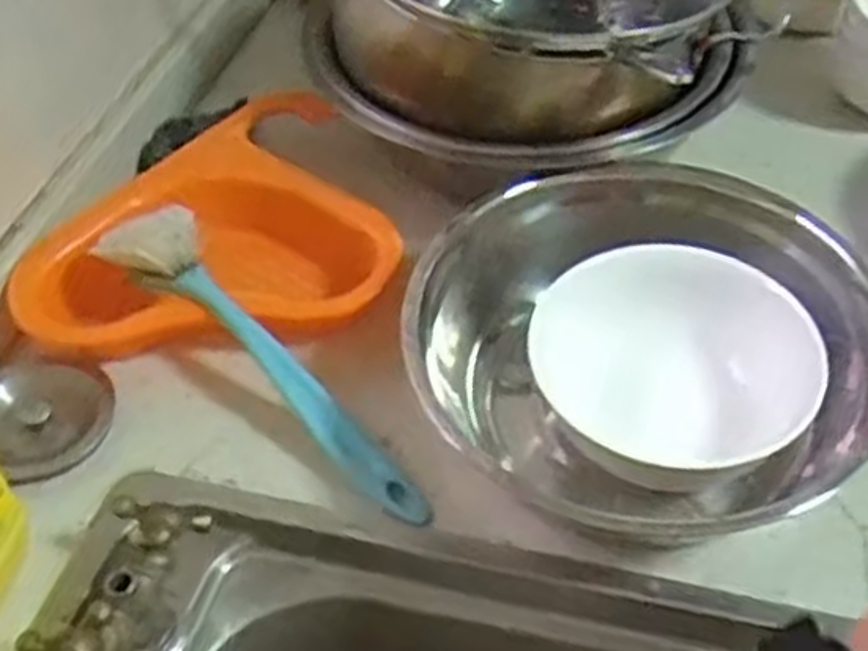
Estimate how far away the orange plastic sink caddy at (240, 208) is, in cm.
65.9
